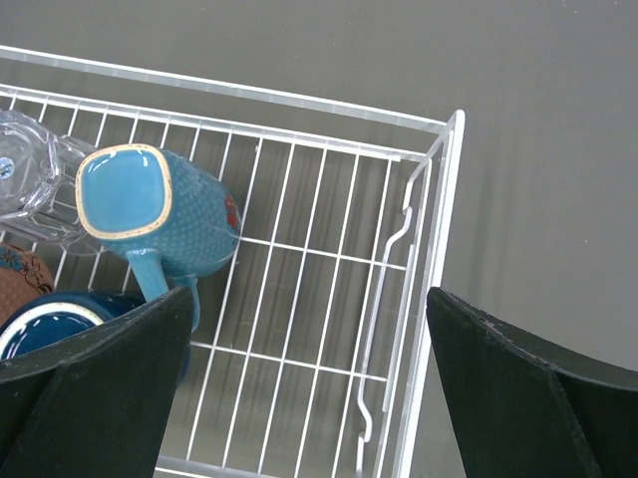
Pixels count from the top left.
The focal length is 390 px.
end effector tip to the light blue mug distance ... 9.9 cm
